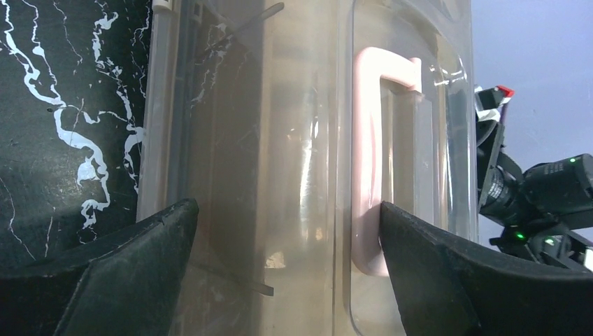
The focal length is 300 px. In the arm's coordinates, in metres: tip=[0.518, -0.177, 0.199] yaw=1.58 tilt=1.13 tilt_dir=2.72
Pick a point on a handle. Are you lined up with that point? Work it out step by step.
Handle: pixel (380, 64)
Where the gripper would land if lowered straight down: (286, 206)
Error right in the image ≈ 0.034 m
Error up in the image ≈ 0.071 m
Image right, in the arm's axes = (cos(yaw), sin(yaw)) = (cos(1.58), sin(1.58)) = (-0.009, 1.000)
Image up, in the arm's axes = (-sin(yaw), cos(yaw)) = (-1.000, -0.009)
Move = error right × image right + error up × image up = 0.034 × (-0.009, 1.000) + 0.071 × (-1.000, -0.009) = (-0.071, 0.033) m
Goal = tip + move = (0.518, -0.177) + (-0.071, 0.033) = (0.447, -0.144) m
Length of the move = √((-0.071)² + 0.033²) = 0.078 m
Lined up (within 0.02 m)? 0.078 ≥ 0.02, so no
